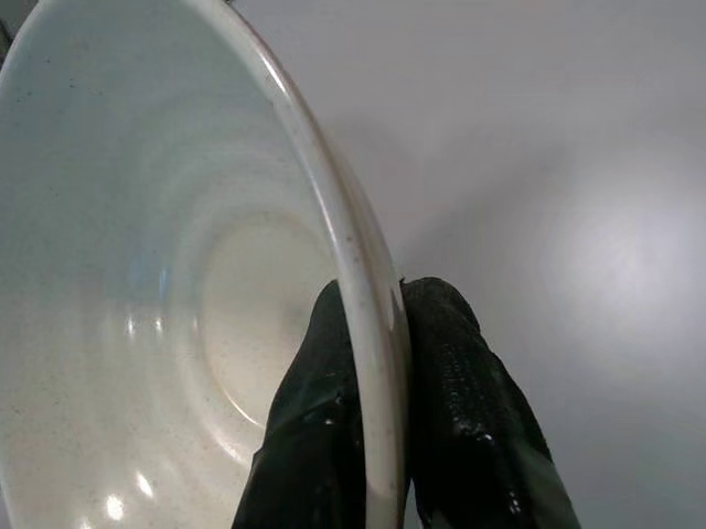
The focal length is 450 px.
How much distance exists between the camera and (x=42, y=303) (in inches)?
5.54

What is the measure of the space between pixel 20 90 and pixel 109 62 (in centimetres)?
2.6

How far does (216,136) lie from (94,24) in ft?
0.11

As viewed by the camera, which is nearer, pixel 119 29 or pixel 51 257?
pixel 119 29

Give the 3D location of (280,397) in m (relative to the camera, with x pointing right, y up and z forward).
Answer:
(-0.011, -0.020, 0.067)

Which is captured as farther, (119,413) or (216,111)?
(119,413)

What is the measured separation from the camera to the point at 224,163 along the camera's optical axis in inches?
4.86

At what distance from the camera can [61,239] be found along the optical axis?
138 millimetres

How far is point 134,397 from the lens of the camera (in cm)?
15.3

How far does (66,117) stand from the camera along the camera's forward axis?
0.12 meters

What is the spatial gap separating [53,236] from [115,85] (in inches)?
2.15

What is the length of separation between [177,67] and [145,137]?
32 mm

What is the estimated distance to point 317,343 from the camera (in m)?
0.07

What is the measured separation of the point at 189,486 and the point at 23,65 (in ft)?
0.42

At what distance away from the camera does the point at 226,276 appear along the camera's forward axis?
0.14 meters

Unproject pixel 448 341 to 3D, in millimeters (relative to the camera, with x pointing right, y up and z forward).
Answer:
(14, -12, 65)

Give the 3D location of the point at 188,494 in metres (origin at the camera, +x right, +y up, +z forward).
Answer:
(-0.052, -0.075, 0.143)

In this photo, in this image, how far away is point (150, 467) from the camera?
149 millimetres

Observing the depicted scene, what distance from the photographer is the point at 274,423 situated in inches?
2.49

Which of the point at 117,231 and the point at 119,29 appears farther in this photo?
the point at 117,231
